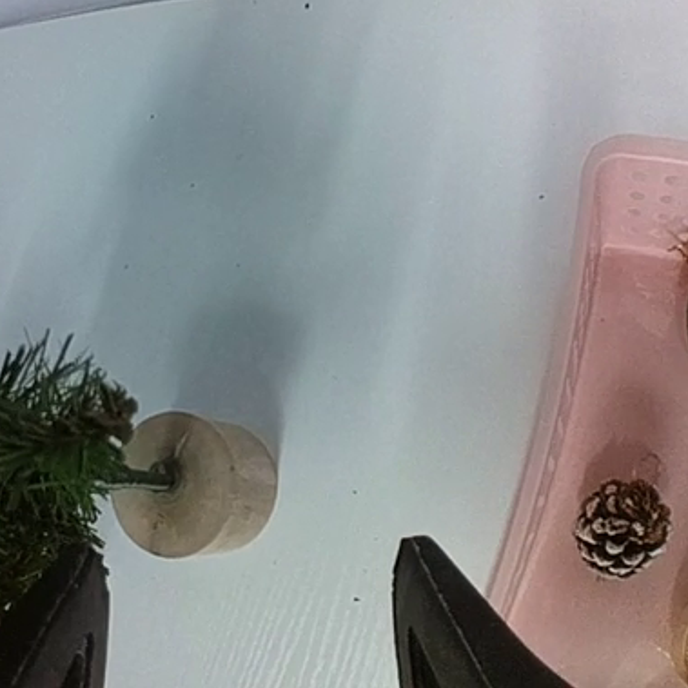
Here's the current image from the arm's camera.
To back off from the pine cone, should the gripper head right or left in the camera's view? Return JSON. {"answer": "left"}
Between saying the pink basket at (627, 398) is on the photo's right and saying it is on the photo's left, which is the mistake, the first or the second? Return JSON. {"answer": "the second"}
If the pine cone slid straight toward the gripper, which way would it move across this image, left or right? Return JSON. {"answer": "left"}
